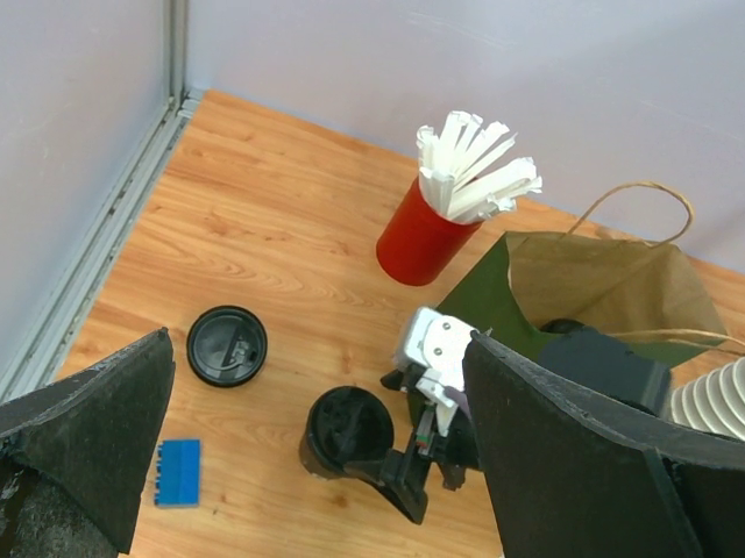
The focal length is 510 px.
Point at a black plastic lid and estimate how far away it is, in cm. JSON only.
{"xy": [226, 337], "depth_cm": 59.1}
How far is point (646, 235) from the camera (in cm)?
93.8
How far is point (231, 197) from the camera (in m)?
0.75
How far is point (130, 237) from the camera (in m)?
0.67
